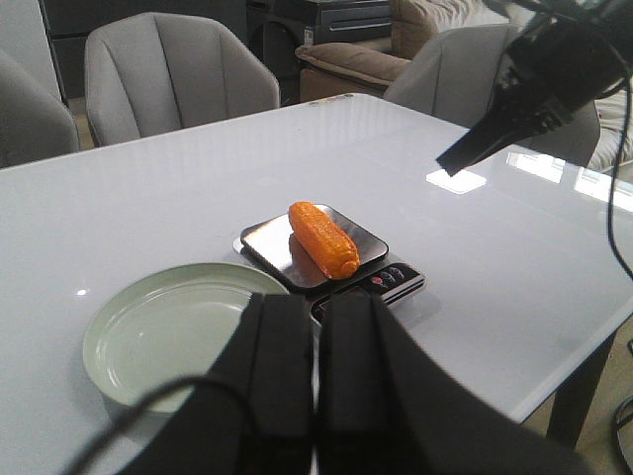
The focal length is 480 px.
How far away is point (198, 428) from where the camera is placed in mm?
67

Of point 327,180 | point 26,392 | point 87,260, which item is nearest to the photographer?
point 26,392

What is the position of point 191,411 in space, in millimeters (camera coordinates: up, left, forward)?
(-28, 18, 71)

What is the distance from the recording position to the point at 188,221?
687 mm

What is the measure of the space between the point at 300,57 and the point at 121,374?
6.195ft

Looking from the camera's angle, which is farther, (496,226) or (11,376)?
(496,226)

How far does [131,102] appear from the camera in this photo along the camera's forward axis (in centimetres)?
119.7

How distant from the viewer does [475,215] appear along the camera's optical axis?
2.348 ft

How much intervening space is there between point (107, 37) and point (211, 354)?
0.985m

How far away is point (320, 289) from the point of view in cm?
51.0

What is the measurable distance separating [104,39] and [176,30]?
18.4 centimetres

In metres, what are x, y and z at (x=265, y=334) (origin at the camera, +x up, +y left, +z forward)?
(-0.023, 0.010, 0.093)

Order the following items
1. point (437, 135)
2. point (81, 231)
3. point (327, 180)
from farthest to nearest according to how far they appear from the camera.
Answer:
point (437, 135) > point (327, 180) > point (81, 231)

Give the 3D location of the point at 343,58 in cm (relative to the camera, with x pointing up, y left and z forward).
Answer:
(63.3, -10.7, 196.7)

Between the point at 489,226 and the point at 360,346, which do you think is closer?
the point at 360,346

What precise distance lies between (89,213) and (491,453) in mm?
731

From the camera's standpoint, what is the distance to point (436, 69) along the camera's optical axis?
1.229 m

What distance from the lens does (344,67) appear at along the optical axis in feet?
6.417

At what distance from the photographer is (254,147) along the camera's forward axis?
3.023 ft

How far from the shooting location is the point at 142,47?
1.218 metres

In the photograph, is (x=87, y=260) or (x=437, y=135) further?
(x=437, y=135)

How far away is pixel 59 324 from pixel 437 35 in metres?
1.085
